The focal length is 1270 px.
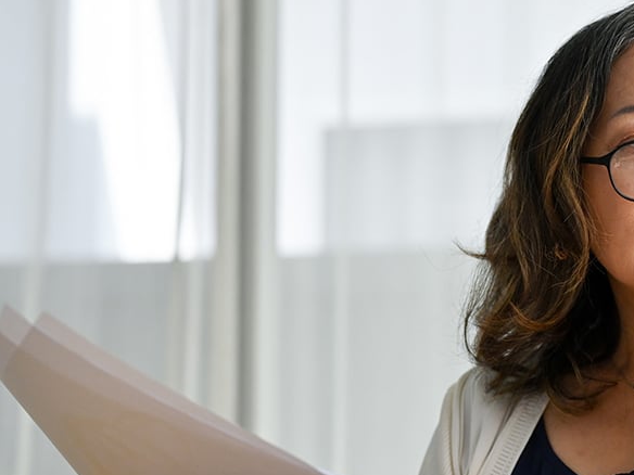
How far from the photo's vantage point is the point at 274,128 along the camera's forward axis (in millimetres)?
2924

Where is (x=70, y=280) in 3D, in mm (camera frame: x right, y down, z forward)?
(-577, 100, 3026)

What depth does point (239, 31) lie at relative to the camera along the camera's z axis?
300 cm

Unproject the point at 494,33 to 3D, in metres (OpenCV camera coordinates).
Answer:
(0.39, -0.45, 2.76)

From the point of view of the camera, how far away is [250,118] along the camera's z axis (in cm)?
296

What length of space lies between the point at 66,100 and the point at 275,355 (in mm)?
791

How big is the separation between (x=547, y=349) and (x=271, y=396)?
138 cm

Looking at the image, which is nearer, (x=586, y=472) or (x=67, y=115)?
(x=586, y=472)

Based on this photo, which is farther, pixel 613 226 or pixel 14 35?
pixel 14 35

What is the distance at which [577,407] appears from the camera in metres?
1.48

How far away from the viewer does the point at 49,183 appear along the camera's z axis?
3043 mm

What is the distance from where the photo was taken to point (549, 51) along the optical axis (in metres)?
2.72

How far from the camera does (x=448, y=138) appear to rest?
2.77 m

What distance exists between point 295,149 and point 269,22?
0.32 metres

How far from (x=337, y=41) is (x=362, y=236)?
456mm

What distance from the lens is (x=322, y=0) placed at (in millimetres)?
2910

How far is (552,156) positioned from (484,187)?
127 cm

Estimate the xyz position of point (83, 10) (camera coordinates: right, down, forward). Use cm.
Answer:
(-56, -54, 307)

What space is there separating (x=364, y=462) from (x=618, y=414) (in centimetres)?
136

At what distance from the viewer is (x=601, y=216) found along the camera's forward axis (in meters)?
1.42

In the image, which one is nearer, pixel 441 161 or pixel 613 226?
pixel 613 226
